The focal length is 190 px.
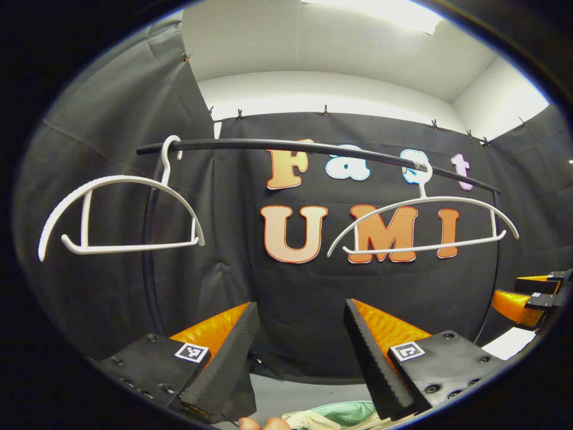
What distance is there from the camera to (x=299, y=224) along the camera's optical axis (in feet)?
2.887

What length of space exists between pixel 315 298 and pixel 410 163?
2.534 feet

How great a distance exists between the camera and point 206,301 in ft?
2.430

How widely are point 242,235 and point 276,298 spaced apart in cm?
41.1

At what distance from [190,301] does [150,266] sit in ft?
1.861

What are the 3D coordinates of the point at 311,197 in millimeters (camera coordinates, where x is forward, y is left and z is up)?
(902, -121, 93)

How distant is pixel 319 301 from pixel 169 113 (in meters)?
1.128

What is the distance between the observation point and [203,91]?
60.41 inches

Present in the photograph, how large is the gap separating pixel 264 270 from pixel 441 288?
952mm

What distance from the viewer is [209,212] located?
928 mm

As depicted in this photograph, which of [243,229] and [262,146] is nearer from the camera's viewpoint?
[262,146]

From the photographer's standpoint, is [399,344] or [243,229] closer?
[399,344]

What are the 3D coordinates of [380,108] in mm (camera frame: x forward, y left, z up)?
(1097, -689, 920)

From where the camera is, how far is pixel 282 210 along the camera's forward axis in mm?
913

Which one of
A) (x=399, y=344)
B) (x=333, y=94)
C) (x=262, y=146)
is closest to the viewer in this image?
(x=399, y=344)

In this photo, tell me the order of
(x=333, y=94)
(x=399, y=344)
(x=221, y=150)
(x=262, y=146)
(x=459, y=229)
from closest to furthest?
(x=399, y=344)
(x=262, y=146)
(x=459, y=229)
(x=221, y=150)
(x=333, y=94)

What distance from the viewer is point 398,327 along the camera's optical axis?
85 mm

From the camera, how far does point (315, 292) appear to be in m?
0.816

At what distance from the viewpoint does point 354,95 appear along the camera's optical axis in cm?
123.8

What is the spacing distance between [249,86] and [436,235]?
213.0 cm

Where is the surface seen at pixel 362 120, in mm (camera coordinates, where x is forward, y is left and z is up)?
(1020, -478, 692)

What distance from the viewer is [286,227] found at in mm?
895
